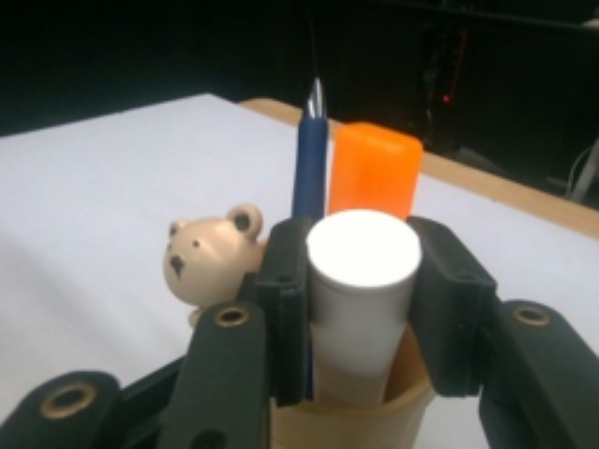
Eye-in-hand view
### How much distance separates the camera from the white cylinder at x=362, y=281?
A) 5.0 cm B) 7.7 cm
B)

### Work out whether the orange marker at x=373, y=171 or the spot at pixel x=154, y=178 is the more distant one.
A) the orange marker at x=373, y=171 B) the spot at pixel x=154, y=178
B)

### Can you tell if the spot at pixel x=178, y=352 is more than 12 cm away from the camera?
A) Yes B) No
A)

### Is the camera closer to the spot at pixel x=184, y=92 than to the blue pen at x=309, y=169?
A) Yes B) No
B)

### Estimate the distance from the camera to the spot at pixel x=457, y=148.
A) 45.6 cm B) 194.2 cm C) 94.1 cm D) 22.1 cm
B)

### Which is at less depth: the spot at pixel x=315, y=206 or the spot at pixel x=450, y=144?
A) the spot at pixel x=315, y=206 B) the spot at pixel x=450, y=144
A)

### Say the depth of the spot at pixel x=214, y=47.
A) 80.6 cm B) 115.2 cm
B)

